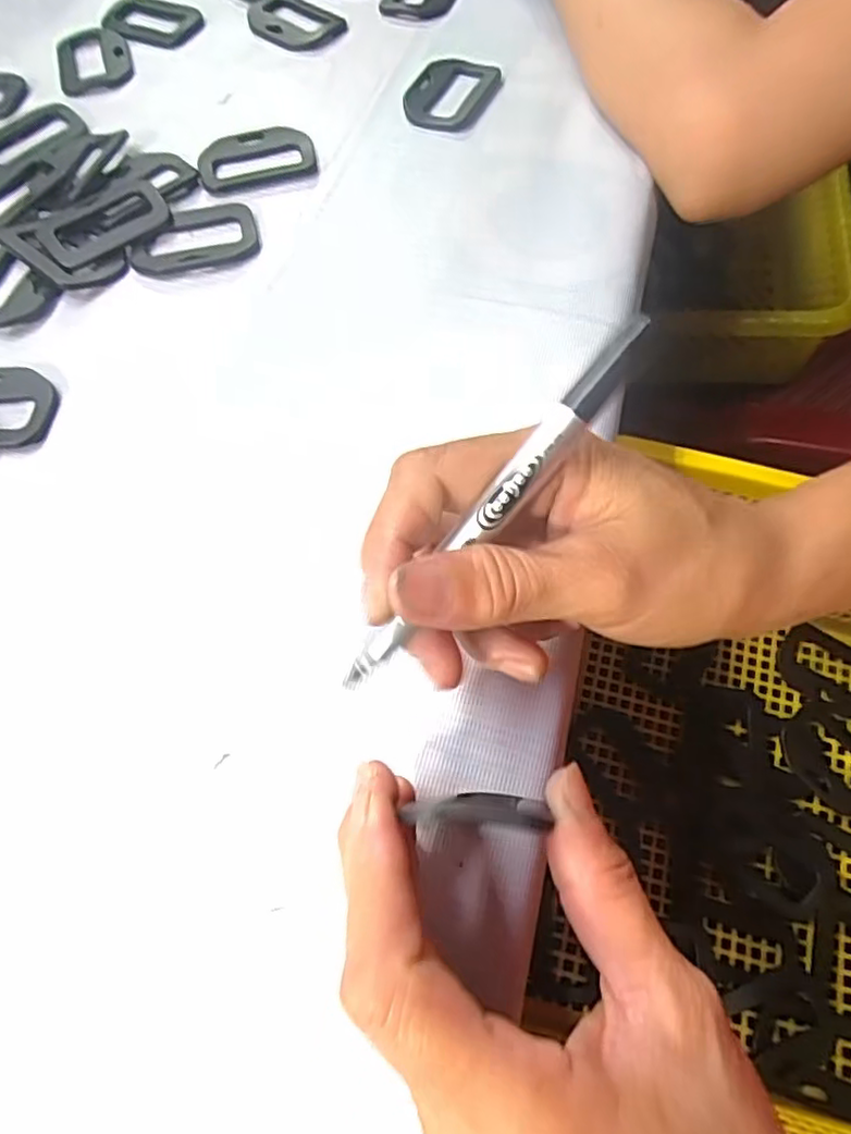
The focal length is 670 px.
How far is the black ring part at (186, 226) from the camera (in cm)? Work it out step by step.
Endpoints: (129, 252), (258, 230)
Real span ≈ 6.4 cm
Apparent span = √((258 − 129)² + (252 − 230)²) = 131 px
Distance from the camera = focal length × real span ÷ apparent span = 670 × 6.4 ÷ 131 = 32.7 cm
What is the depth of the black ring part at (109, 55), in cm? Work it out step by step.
Endpoints: (57, 62), (133, 62)
Real span ≈ 4.5 cm
Apparent span = 133 − 57 = 76 px
Distance from the camera = focal length × real span ÷ apparent span = 670 × 4.5 ÷ 76 = 39.7 cm
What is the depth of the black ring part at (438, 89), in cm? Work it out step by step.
Endpoints: (403, 95), (496, 95)
Real span ≈ 5.2 cm
Apparent span = 496 − 403 = 93 px
Distance from the camera = focal length × real span ÷ apparent span = 670 × 5.2 ÷ 93 = 37.5 cm
